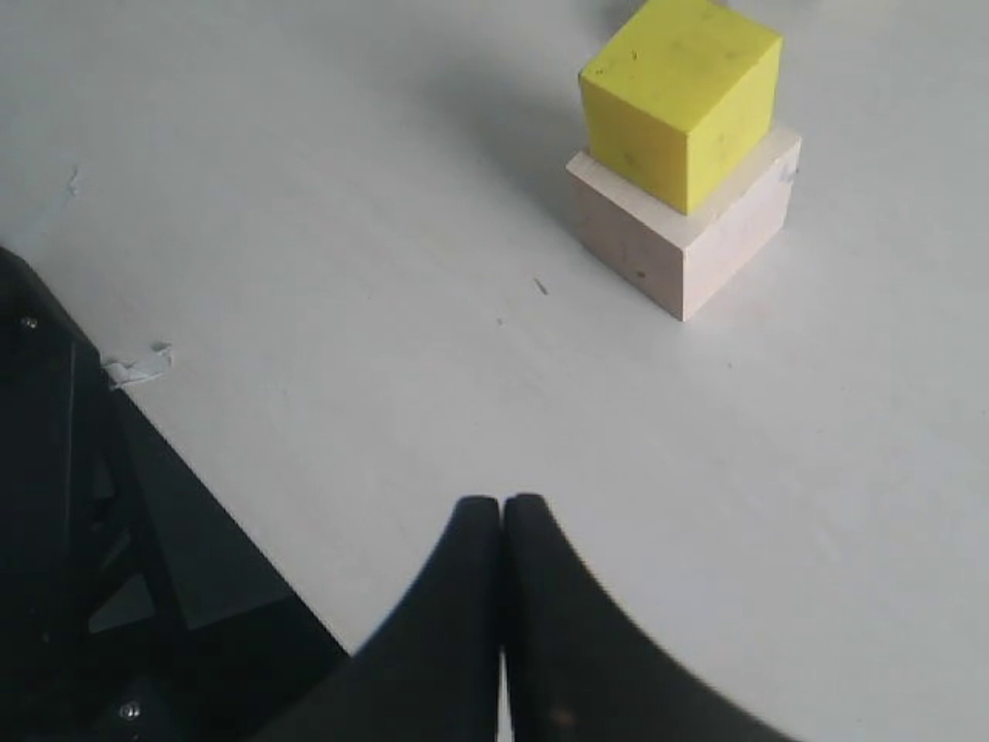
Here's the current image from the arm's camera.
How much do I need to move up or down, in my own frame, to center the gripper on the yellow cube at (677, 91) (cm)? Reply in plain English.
From the hand camera's perspective, the yellow cube at (677, 91) is offset from the gripper centerline by 6.0 centimetres up.
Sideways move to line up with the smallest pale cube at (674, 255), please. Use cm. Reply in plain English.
The lateral move that lines the hand up with the smallest pale cube at (674, 255) is 8.8 centimetres right.
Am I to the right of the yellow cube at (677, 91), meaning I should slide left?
nope
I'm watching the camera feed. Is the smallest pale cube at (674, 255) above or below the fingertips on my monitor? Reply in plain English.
The smallest pale cube at (674, 255) appears above the fingertips in the image.
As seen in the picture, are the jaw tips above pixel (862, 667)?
Yep.
